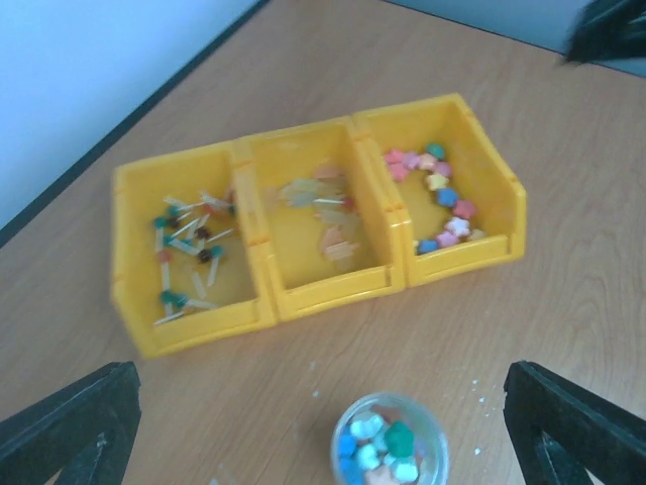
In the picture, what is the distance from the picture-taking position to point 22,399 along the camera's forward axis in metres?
0.351

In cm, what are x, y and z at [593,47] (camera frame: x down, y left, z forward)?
(-5.9, -8.3, 11.8)

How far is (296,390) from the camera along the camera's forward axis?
34.9cm

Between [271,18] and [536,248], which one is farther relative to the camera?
[271,18]

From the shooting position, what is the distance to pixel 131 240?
35.2 centimetres

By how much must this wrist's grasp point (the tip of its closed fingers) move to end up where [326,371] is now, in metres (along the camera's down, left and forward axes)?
(0.080, -0.006, 0.262)

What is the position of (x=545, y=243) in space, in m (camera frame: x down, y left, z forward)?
(-0.002, -0.241, 0.417)

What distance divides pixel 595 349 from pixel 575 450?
363mm

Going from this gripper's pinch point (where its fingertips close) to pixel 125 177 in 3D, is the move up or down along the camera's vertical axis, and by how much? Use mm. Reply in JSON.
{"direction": "up", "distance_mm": 98}

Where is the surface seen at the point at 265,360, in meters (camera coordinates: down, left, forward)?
(0.106, 0.049, 0.363)

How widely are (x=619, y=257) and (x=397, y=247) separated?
9.91 inches

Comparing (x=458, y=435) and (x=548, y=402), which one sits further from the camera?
(x=458, y=435)

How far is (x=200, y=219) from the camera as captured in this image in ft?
1.415

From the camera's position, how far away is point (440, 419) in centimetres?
33.4

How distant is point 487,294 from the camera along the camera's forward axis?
0.390m

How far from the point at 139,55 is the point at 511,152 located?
19.49 inches

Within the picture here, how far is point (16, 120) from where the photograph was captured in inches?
16.68

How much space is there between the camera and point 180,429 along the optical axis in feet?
1.100

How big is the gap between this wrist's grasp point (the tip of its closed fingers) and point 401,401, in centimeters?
22.9

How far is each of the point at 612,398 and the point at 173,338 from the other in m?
0.384

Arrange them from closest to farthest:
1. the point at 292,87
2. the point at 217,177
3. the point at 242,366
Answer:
the point at 242,366
the point at 217,177
the point at 292,87

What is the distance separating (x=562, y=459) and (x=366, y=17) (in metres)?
0.680

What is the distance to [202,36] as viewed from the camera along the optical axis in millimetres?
602

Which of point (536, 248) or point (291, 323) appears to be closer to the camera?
point (291, 323)

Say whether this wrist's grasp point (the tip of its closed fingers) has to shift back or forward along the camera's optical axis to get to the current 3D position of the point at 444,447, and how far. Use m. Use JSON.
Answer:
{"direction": "forward", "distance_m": 0.183}

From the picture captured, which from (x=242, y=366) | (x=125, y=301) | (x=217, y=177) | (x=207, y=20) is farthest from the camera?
(x=207, y=20)

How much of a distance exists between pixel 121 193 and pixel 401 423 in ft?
1.014
